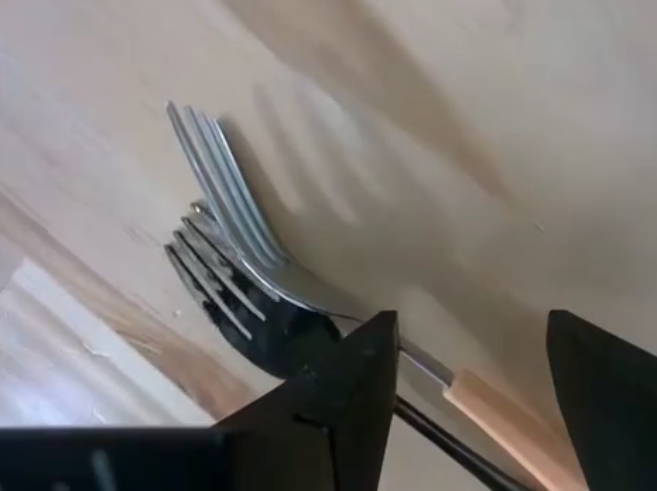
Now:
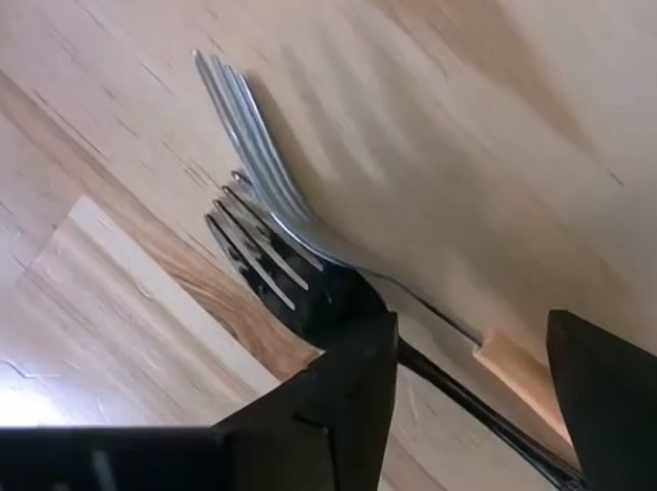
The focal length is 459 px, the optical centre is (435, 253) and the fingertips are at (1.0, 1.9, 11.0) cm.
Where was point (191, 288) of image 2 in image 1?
[138, 344]
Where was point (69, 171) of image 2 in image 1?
[12, 236]
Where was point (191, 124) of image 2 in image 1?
[133, 187]
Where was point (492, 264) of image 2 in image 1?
[456, 303]
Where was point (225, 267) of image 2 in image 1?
[171, 322]
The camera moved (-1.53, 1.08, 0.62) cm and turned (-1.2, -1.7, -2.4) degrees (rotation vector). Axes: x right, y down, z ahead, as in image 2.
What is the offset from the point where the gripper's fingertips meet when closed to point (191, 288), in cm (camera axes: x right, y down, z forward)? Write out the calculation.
In image 1: (138, 344)
Lens distortion: small, but the parallax is too slight for a reliable depth
Depth by eye: about 13.5 cm
Right of the camera = (x - centre x) * depth / focal length = (191 - 435) * 13.5 / 459 = -7.2 cm
Down from the camera = (y - centre y) * depth / focal length = (288 - 253) * 13.5 / 459 = 1.0 cm
Offset = (right, down, depth) - fingertips = (-7.2, 1.0, 13.5) - (1.0, 1.9, 11.0) = (-8.2, -0.9, 2.5) cm
Between the fingers? no
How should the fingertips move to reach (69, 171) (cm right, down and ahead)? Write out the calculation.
In image 1: (12, 236)
Lens distortion: small
Corrected for the turn = (12, 236) rotated by (1.2, 1.7, 2.4) degrees = (37, 210)
Disparity in y = 210 - 171 = 39 px
Pixels from centre = 210 - 253 = -43 px
Depth = (focal length * move down - pixels from centre * move ahead) / disparity = (459 * 1.08 - (-43) * 0.62) / 39 = (495.72 - (-26.66)) / 39 = 522.38 / 39 = 13.4 cm
Right of the camera = (x - centre x) * depth / focal length = (69 - 435) * 13.4 / 459 = -10.7 cm
Down from the camera = (y - centre y) * depth / focal length = (171 - 253) * 13.4 / 459 = -2.4 cm
Offset = (right, down, depth) - fingertips = (-10.7, -2.4, 13.4) - (1.0, 1.9, 11.0) = (-11.7, -4.3, 2.4) cm
Between the fingers? no
